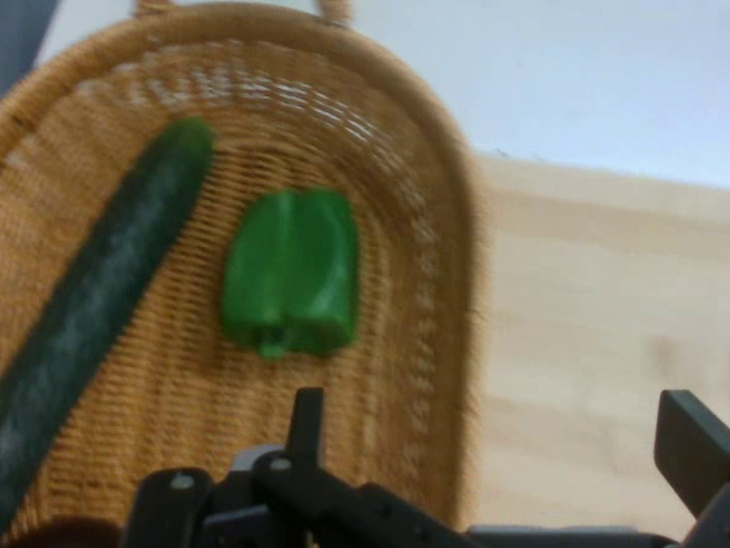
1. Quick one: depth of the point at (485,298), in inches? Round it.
13 in
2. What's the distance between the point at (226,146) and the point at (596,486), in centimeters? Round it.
27 cm
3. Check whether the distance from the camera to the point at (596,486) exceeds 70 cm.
No
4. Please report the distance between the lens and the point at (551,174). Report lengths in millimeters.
435 mm
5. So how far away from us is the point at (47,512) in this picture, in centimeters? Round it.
37 cm
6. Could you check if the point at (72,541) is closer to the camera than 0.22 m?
No
